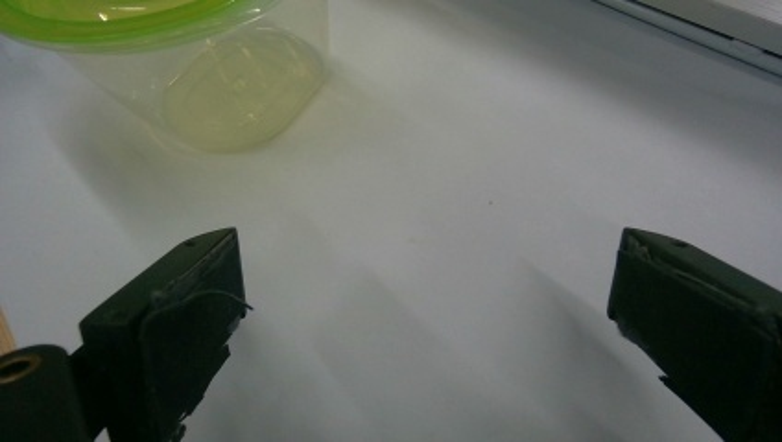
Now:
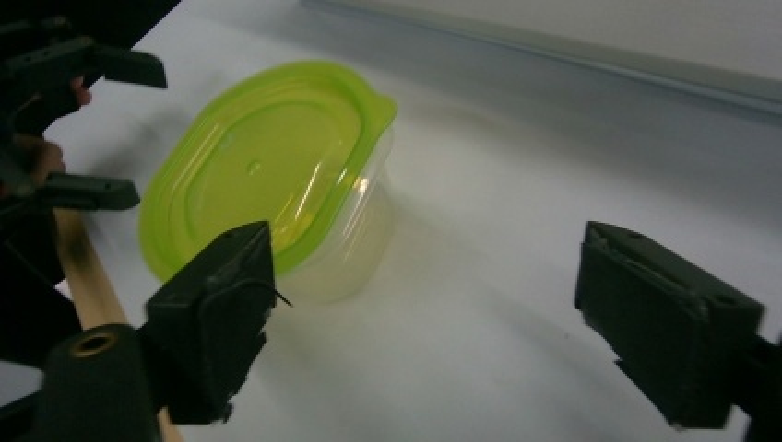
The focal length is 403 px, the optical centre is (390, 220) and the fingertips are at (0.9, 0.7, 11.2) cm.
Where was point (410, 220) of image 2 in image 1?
[339, 82]
